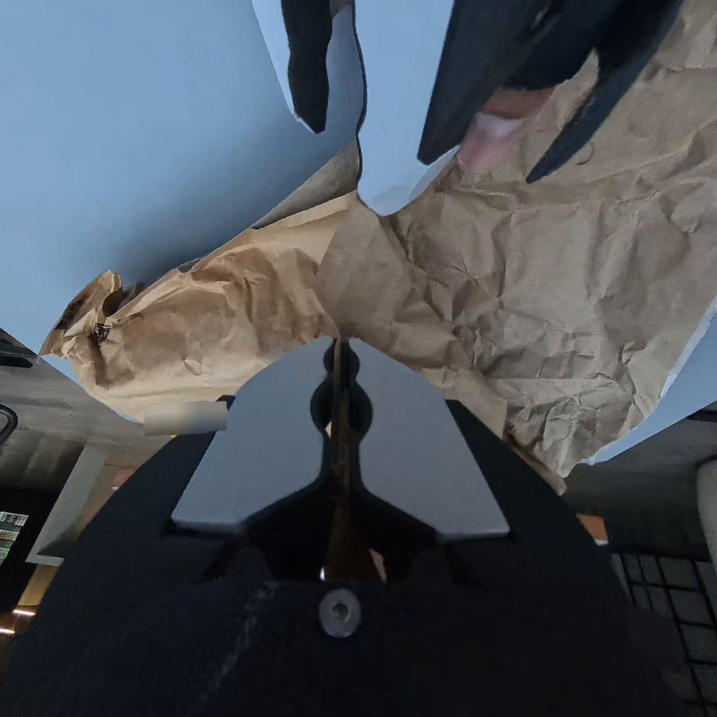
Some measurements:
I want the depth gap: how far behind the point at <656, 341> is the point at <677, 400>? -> roughly 155mm
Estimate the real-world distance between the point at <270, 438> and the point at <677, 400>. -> roughly 456mm
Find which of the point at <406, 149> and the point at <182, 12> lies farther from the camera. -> the point at <182, 12>
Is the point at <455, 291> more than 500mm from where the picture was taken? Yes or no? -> no
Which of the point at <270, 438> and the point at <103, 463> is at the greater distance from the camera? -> the point at <103, 463>
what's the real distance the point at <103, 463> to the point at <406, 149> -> roughly 4627mm
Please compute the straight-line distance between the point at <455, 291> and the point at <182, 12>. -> roughly 211mm
